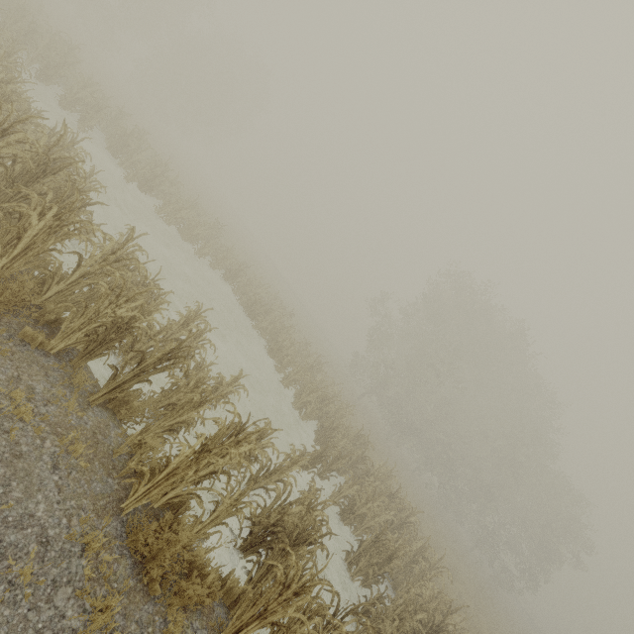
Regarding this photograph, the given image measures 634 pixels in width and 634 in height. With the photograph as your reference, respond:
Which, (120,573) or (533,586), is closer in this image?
(120,573)

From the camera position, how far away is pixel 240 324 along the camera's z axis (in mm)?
17828

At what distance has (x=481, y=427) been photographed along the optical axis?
31.2 m

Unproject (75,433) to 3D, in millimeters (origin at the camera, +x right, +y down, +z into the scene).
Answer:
(-3270, 1578, 4297)

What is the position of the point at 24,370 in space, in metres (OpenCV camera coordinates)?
(-3.96, 0.73, 4.29)

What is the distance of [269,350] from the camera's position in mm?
17094

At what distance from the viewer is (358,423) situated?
2377cm

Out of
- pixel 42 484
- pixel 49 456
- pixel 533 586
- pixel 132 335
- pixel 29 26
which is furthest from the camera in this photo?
pixel 533 586

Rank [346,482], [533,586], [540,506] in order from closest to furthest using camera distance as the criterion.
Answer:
[346,482] < [533,586] < [540,506]

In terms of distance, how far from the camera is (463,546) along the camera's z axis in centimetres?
2917

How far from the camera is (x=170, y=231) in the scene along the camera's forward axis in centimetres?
1738

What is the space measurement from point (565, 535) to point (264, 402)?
1177 inches

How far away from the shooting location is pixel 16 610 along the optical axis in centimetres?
279

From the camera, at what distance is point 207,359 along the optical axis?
1145 cm

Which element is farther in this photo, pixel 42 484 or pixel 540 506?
pixel 540 506

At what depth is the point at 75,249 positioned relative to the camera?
27.0ft

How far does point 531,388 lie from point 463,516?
14.3 metres

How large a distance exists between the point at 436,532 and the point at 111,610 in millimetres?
24918

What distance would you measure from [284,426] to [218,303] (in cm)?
761

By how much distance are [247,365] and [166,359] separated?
9372 mm

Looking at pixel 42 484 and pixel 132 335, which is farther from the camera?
pixel 132 335
